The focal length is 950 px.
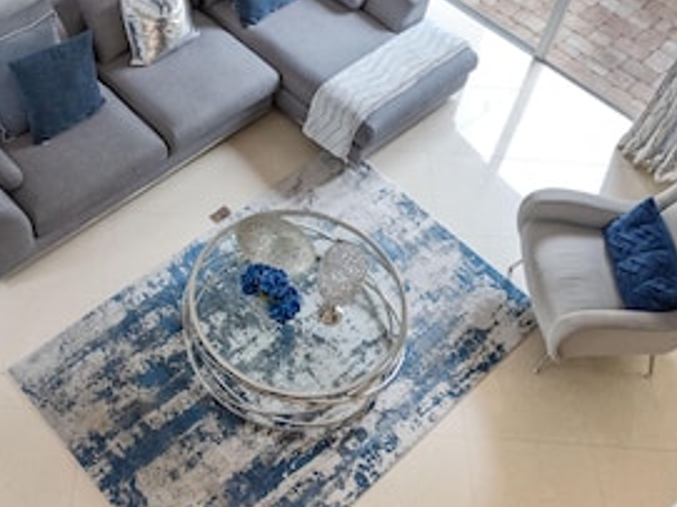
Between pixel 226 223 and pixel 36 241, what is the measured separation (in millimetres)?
1022

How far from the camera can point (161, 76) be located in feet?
16.9

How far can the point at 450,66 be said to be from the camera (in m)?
5.52

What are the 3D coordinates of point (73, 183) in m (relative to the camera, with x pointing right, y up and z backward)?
(-1.32, 0.35, -4.63)

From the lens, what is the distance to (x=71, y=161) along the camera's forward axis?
4698 mm

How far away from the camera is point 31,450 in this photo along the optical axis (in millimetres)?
4226

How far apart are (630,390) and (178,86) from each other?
2783 millimetres

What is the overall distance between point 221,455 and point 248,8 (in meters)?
2.60

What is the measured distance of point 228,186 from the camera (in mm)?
5298

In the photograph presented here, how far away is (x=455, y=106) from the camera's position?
5.91 m

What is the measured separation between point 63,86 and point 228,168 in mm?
1089

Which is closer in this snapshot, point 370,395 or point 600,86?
point 370,395

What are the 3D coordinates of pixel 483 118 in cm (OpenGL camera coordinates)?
(88, 83, -586)

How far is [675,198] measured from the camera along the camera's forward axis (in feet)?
15.5

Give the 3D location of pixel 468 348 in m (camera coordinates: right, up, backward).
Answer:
(0.63, -0.46, -4.88)

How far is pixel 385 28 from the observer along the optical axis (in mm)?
5676

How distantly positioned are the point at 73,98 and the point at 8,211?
30.0 inches

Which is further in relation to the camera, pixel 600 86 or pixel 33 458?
pixel 600 86

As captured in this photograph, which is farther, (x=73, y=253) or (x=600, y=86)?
(x=600, y=86)

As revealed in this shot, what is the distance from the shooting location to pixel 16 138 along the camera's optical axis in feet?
15.7

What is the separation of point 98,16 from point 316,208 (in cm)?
160
